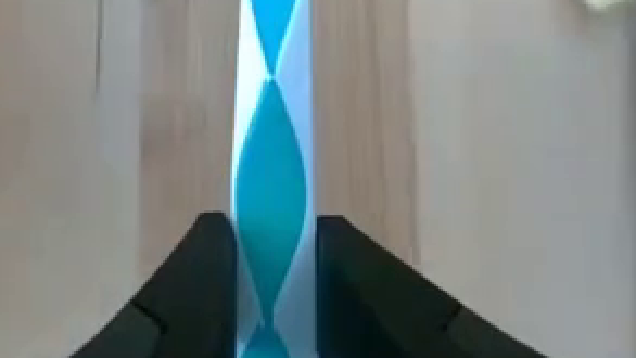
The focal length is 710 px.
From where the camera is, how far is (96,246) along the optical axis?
0.181 m

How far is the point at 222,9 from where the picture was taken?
7.16 inches

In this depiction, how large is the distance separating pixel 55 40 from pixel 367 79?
8.3cm

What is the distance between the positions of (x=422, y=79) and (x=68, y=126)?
95 millimetres

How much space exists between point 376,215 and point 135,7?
84 mm

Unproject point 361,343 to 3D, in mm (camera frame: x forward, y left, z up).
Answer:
(80, -4, -18)

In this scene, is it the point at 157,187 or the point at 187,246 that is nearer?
the point at 187,246

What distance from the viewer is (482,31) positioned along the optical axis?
19.3 centimetres

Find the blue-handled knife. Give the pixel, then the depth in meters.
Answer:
(274,118), 0.100 meters

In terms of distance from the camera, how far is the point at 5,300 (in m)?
0.178

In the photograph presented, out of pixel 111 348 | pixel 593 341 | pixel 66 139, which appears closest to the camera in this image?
pixel 111 348

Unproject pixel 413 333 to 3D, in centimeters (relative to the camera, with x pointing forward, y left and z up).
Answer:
(7.2, -0.9, -1.5)

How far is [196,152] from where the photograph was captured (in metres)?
0.184

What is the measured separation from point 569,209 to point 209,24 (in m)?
0.108

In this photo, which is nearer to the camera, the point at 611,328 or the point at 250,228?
the point at 250,228

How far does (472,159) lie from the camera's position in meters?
0.195

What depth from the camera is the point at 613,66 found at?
199mm

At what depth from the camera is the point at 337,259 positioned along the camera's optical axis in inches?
3.59
